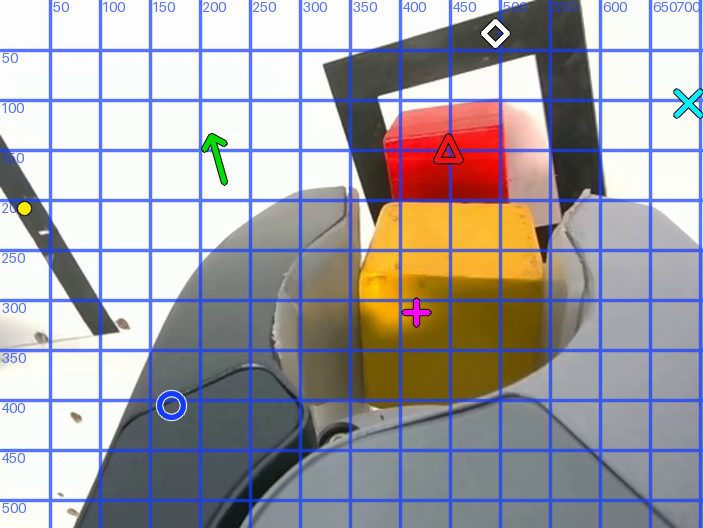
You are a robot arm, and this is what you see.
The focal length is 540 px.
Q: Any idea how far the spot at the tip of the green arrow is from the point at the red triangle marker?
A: 11.5 cm
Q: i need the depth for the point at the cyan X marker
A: 19.1 cm
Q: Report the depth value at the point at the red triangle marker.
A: 18.0 cm
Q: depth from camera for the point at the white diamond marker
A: 19.4 cm
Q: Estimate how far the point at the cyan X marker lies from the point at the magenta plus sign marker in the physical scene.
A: 14.9 cm
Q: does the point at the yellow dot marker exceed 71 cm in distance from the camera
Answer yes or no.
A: No
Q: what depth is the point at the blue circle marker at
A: 7.2 cm
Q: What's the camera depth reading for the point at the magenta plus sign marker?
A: 11.5 cm
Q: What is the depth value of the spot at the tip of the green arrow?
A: 24.1 cm
